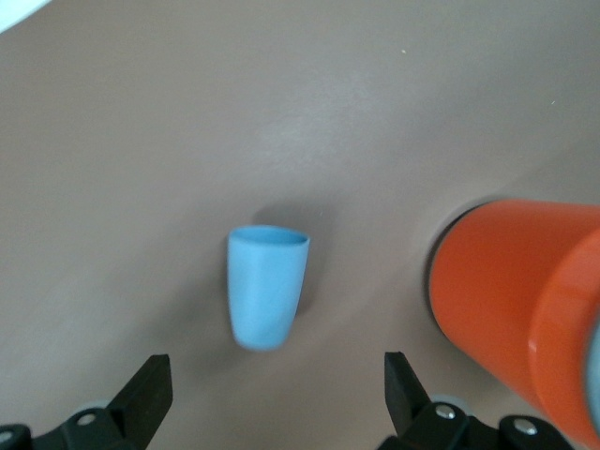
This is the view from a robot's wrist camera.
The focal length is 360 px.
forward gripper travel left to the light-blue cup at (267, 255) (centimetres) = 16.3
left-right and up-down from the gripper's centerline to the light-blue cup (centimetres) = 1.9 left / 1.5 up
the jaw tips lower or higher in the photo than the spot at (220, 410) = higher
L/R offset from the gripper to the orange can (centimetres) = 17.7 right
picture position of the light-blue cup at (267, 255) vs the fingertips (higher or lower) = higher
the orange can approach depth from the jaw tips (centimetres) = 11.5
